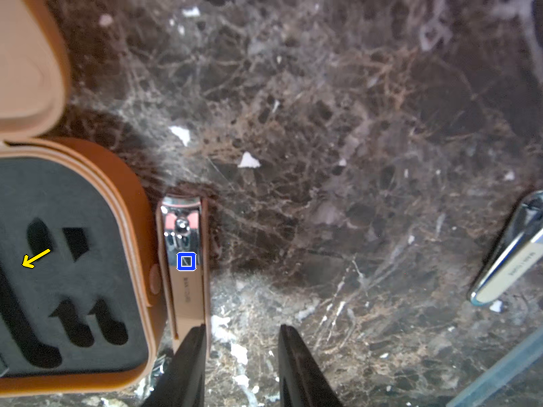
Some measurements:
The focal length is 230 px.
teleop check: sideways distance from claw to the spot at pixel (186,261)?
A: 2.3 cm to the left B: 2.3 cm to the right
A: 2.3 cm to the left
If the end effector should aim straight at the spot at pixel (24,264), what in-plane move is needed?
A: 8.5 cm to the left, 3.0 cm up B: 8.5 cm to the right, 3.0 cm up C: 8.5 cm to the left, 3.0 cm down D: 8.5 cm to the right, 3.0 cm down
A: 8.5 cm to the left, 3.0 cm up
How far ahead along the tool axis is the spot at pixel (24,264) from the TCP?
0.7 cm
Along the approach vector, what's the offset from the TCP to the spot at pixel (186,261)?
1.1 cm
